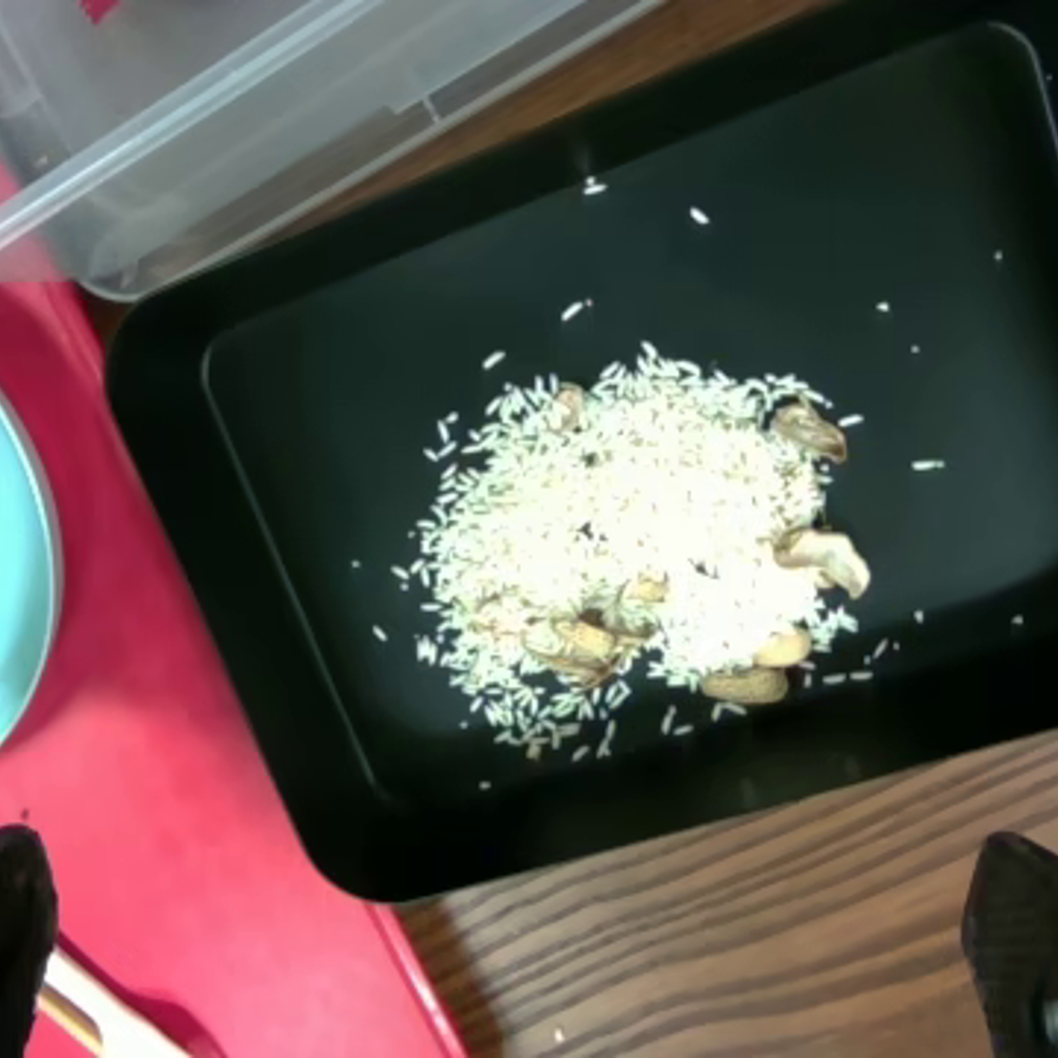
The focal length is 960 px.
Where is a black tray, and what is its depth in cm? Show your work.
Position in the image: (933, 151)
Endpoints: (609, 105), (800, 793)
Size in pixels = sqrt((800 - 609)**2 + (793 - 105)**2) = 714 px
Real size ~ 19.6 cm
Depth = focal length * real size / size in pixels = 960 * 19.6 / 714 = 26.4 cm
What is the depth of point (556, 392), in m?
0.278
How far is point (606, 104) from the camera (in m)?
0.234
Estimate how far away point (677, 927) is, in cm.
31.4
